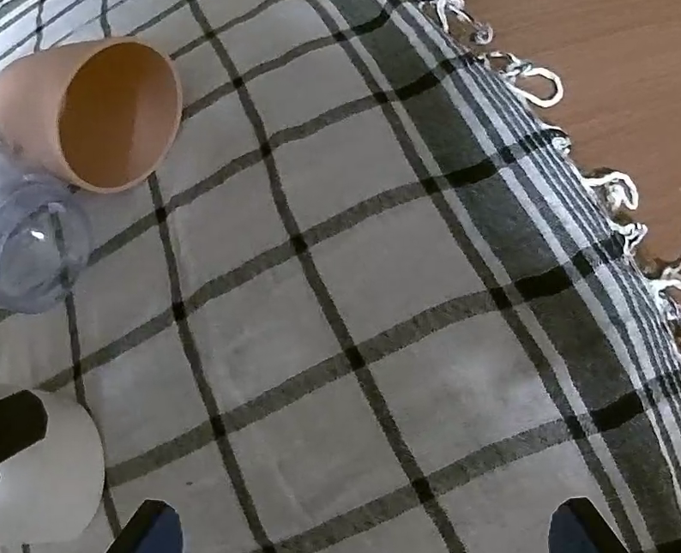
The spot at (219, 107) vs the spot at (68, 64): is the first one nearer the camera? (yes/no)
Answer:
No
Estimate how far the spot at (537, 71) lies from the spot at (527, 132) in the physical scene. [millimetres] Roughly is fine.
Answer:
About 45 millimeters
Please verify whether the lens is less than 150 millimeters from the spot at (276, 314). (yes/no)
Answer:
No
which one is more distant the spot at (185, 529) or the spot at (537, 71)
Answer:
The spot at (537, 71)
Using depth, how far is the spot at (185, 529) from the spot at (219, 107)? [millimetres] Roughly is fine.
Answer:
About 198 millimeters
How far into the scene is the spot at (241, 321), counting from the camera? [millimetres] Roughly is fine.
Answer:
About 207 millimeters
